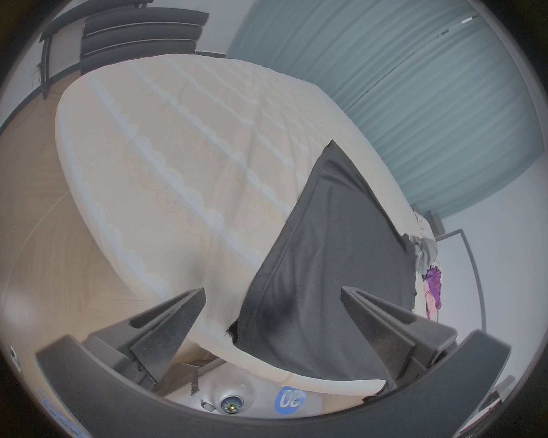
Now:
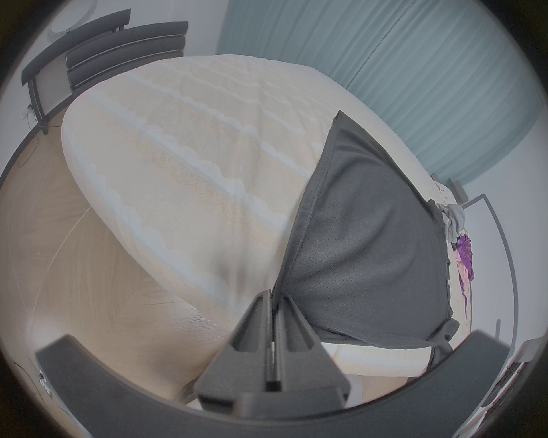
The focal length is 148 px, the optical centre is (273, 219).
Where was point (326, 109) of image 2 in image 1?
[320, 136]
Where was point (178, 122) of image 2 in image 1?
[169, 137]
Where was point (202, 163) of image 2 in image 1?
[186, 190]
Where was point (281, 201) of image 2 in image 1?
[257, 236]
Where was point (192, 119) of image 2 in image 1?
[184, 136]
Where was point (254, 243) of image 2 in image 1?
[225, 275]
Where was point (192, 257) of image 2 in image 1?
[169, 282]
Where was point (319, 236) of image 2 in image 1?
[286, 272]
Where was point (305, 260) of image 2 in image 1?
[270, 293]
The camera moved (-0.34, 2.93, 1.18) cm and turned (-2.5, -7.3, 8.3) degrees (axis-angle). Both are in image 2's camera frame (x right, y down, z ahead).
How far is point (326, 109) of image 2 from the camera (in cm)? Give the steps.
Same point in image 1: (320, 136)
Lens distortion: too large to triangulate
Depth ≈ 32.0 cm
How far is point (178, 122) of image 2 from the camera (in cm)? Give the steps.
Same point in image 1: (169, 137)
Lens distortion: too large to triangulate
Depth ≈ 13.2 cm
